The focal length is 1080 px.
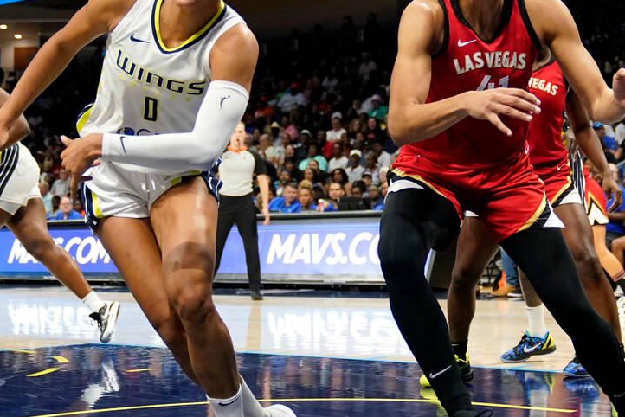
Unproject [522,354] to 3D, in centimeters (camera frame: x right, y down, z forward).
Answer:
(129, 90, 673)

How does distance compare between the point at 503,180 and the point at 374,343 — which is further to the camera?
the point at 374,343

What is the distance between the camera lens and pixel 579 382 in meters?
5.90

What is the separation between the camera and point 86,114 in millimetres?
4057

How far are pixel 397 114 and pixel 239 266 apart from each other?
36.3ft

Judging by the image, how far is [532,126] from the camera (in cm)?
531

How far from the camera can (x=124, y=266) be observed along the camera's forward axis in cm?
388

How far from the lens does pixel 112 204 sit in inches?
156

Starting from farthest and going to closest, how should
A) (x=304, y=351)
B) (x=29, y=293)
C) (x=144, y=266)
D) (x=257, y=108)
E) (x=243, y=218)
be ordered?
1. (x=257, y=108)
2. (x=29, y=293)
3. (x=243, y=218)
4. (x=304, y=351)
5. (x=144, y=266)

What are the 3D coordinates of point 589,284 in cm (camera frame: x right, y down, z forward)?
(135, 37, 539)

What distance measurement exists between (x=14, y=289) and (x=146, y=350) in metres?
9.28

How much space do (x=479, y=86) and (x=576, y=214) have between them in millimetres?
1653

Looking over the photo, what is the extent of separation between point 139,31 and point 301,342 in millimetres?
4595

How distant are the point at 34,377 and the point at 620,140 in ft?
36.7

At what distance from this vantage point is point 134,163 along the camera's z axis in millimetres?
3393

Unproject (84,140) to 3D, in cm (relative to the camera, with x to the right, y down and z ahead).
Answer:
(-71, -21, 330)

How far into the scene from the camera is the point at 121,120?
3912 mm

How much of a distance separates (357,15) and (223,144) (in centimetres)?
2287

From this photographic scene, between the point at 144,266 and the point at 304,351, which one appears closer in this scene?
the point at 144,266

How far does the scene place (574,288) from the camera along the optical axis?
153 inches

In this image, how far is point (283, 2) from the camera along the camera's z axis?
27.7 m

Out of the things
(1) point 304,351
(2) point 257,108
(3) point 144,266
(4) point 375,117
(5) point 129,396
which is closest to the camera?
(3) point 144,266

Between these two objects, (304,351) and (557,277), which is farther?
(304,351)
